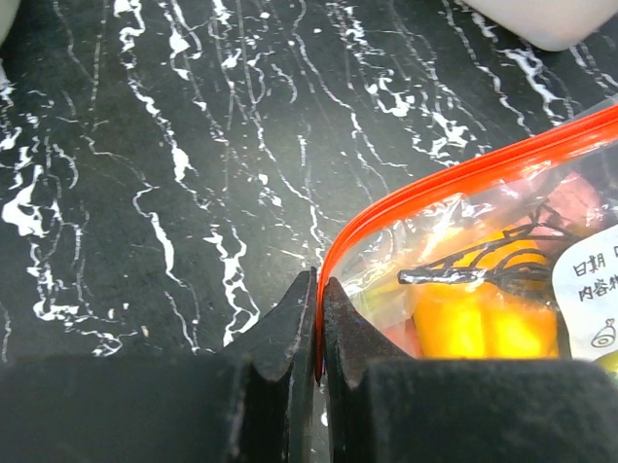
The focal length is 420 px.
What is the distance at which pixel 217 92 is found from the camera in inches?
14.06

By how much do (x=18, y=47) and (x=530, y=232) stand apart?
16.35 inches

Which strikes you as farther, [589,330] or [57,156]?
[57,156]

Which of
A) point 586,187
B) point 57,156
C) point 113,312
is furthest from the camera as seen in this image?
point 57,156

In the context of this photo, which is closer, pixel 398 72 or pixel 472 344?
pixel 472 344

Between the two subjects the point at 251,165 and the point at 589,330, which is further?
the point at 251,165

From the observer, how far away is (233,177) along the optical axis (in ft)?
1.123

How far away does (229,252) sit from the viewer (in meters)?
0.330

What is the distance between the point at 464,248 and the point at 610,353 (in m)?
0.071

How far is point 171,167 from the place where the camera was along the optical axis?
34.2 cm

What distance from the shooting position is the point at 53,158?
0.340m

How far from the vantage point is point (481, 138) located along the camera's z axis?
0.358 metres

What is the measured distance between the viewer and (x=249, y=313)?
0.320 m

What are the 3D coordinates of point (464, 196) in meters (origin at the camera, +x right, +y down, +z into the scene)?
(0.055, -0.012, 0.147)

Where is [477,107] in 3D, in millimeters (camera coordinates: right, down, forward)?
(149, -109, 364)

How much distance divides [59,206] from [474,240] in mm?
311

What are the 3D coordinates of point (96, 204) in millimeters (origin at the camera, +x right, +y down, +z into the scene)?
(-165, -21, 333)

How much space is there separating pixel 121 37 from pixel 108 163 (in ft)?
0.377

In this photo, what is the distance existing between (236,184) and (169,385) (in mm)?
316

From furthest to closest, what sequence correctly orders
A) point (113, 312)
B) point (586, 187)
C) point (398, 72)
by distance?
point (398, 72), point (113, 312), point (586, 187)

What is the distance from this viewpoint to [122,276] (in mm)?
323

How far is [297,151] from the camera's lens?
1.145 ft
